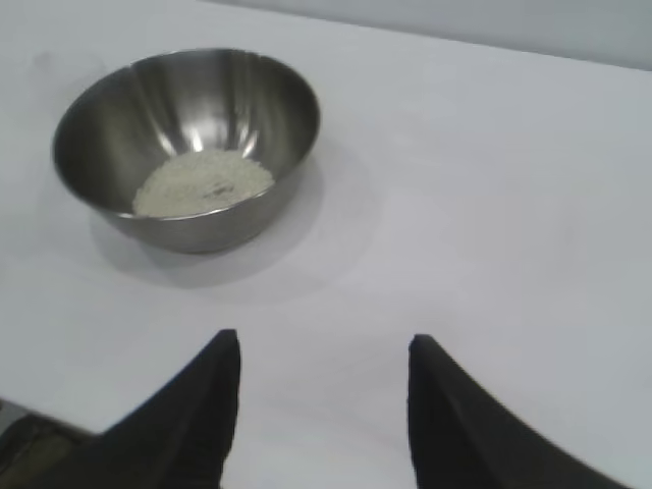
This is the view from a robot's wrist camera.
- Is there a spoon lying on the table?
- No, there isn't one.
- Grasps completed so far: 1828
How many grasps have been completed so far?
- 1828 grasps
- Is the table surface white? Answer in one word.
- Yes
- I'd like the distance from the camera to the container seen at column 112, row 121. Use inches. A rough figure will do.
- 13 inches.
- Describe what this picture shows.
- A shiny metal bowl holding some pale, grainy material sits on a white table, with two dark gripper fingers reaching in from the bottom edge.
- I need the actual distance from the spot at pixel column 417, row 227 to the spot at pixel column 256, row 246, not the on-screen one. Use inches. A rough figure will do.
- 4 inches.
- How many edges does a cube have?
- 12 edges
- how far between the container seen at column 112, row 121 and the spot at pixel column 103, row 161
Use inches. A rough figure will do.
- 1 inch.
